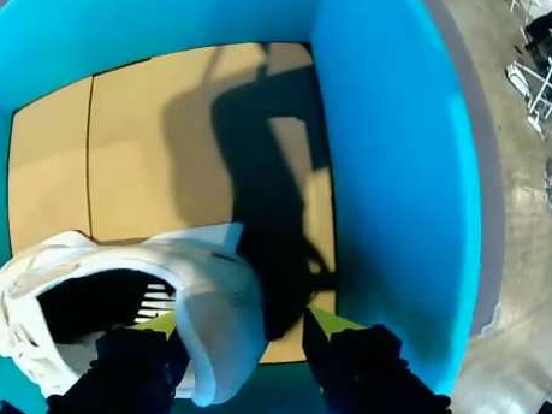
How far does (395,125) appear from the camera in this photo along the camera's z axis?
9.8 centimetres

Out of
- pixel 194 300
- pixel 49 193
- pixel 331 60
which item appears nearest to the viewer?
pixel 194 300

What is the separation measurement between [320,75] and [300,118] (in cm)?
4.2

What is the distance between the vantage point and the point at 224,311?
0.090 meters

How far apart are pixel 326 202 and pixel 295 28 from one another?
148mm

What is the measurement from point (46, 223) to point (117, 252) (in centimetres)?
16.8

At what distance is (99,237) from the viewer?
0.596 ft

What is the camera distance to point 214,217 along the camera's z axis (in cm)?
18.9

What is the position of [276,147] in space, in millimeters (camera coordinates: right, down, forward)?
(0, -46, 194)

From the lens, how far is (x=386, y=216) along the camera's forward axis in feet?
0.379

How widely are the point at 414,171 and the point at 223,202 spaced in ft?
0.455

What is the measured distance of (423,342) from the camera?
0.079 m

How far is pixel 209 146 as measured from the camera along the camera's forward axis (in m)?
0.190

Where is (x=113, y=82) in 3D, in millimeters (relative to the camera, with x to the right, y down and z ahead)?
(-150, -120, 183)

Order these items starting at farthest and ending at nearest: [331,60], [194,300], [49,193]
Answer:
[49,193], [331,60], [194,300]

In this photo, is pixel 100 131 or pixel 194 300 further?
pixel 100 131

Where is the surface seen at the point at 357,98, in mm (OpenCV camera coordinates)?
(47, -61, 130)

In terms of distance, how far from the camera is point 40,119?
17.5 centimetres

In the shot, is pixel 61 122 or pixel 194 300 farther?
pixel 61 122

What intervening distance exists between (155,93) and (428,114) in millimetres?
204

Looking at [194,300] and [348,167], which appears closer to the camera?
[194,300]

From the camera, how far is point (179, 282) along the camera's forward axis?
93 millimetres

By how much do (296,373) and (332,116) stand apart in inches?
8.21
